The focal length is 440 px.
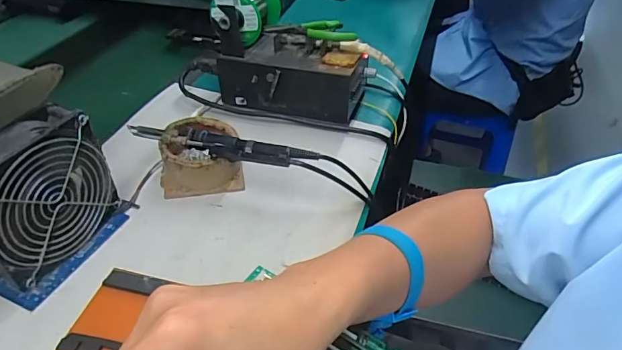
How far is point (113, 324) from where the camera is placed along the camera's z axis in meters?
0.357

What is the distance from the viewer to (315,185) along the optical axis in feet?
1.581

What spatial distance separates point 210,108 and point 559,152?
1.767m

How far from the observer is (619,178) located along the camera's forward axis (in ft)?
0.959

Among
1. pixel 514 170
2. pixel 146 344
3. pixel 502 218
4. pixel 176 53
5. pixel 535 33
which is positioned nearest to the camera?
pixel 146 344

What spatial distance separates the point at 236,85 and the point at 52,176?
26.6cm

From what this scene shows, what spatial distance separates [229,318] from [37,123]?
0.274 m

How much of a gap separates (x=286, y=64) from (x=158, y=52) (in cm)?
27.5

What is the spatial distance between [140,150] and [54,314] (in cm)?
20.8

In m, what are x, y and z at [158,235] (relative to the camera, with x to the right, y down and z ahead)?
(-0.151, 0.060, 0.432)

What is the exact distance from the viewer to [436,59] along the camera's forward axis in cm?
114.1

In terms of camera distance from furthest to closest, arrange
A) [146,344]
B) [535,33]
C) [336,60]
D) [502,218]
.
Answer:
[535,33] → [336,60] → [502,218] → [146,344]

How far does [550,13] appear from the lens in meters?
0.946

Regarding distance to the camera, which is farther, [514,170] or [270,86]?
[514,170]

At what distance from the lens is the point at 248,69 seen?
556mm

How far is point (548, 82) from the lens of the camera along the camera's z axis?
1.071 m

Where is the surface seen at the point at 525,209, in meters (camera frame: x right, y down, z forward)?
(0.166, 0.027, 0.334)

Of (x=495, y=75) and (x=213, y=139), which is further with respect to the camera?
(x=495, y=75)

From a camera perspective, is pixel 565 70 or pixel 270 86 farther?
pixel 565 70

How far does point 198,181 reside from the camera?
1.562 feet

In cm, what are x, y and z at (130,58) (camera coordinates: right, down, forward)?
(-28.2, -18.1, 69.5)

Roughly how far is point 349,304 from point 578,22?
1.004 meters

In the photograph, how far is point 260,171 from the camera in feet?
1.627
